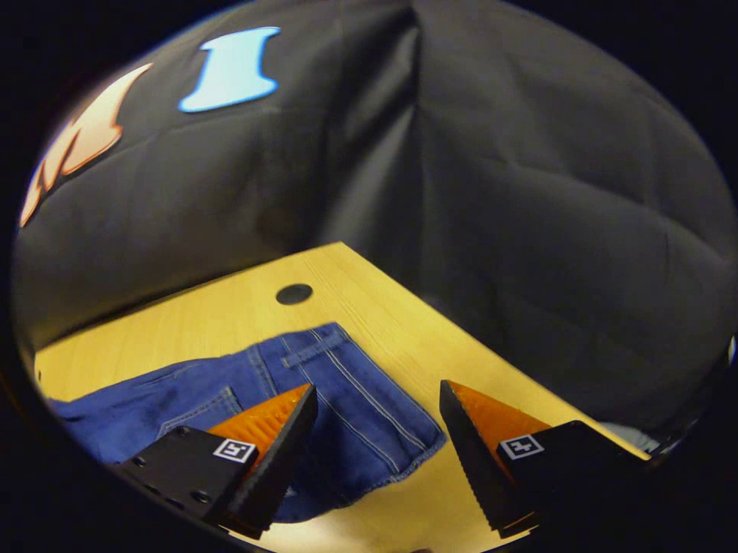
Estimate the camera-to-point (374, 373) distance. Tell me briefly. Point (374, 373) has a depth from the camera of 19.8 centimeters.
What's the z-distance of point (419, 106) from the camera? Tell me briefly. From the viewpoint of this photo, point (419, 106) is 52.1 centimeters away.
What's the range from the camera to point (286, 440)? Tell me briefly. In camera coordinates, point (286, 440) has a depth of 8.1 centimeters.
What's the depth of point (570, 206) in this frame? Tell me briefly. The depth of point (570, 206) is 40.1 centimeters.
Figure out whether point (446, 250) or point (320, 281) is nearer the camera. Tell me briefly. Checking point (320, 281) against point (446, 250), the one with less depth is point (320, 281).
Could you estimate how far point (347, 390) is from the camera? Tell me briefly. The range from the camera to point (347, 390) is 18.1 centimeters.
